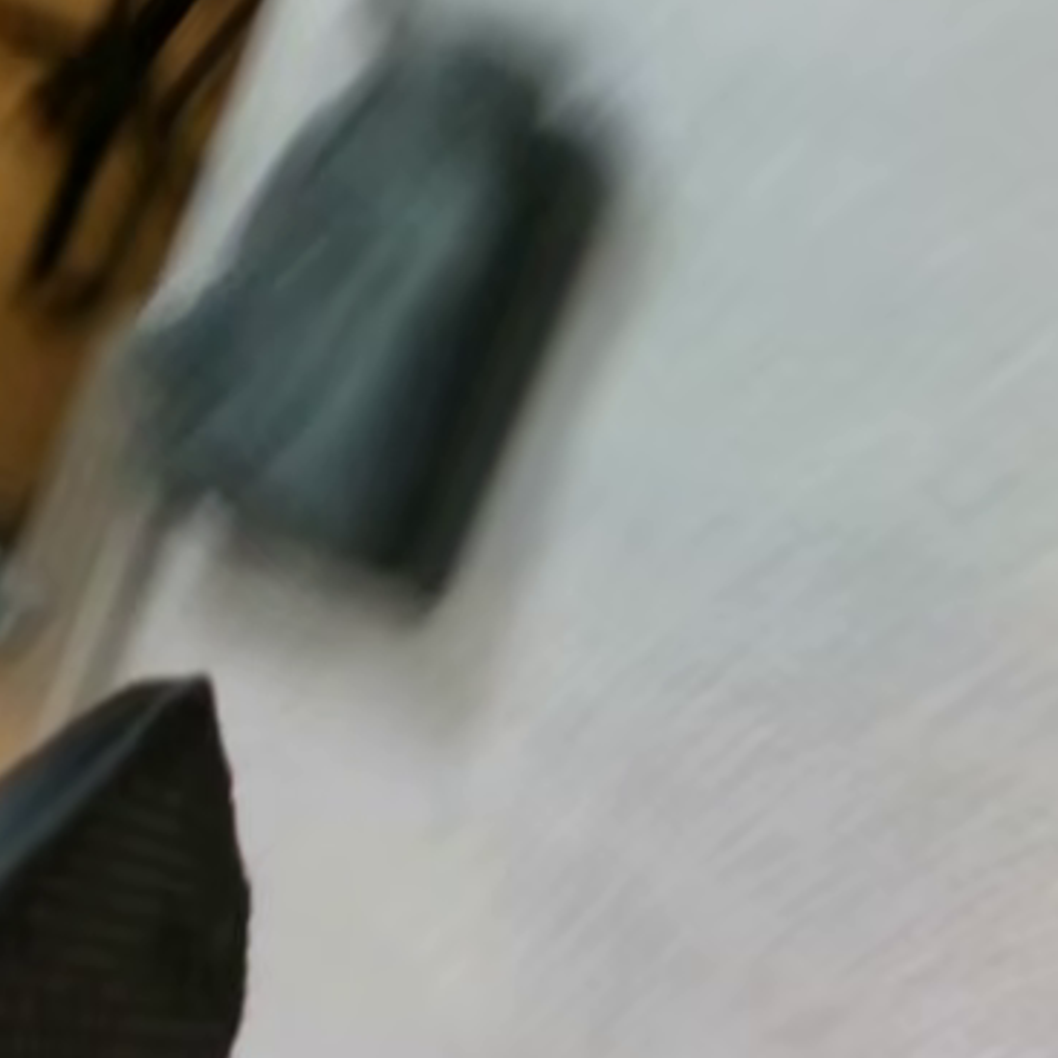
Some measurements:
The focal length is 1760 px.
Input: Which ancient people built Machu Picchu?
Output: The Inca
Input: Can u tell how long the object located at <357, 368> is
Measure in cm.
Output: It measures roughly 18.9 cm.
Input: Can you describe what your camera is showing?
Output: A blurry view of a dark grey-green object on a pale whitish surface, with a black gripper finger at the lower left and a brownish area with dark shapes at the upper left.
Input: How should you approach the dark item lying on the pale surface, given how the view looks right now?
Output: Slowly, once the view is sharper.
